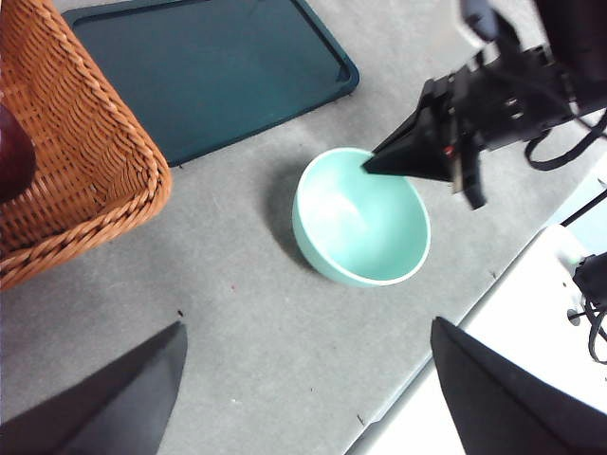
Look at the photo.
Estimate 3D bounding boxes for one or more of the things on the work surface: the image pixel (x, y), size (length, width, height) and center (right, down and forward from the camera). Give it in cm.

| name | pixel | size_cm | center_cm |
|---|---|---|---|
| mint green bowl | [356, 227] | [11.6, 11.5, 5.5] | [4.0, 0.2, 36.8] |

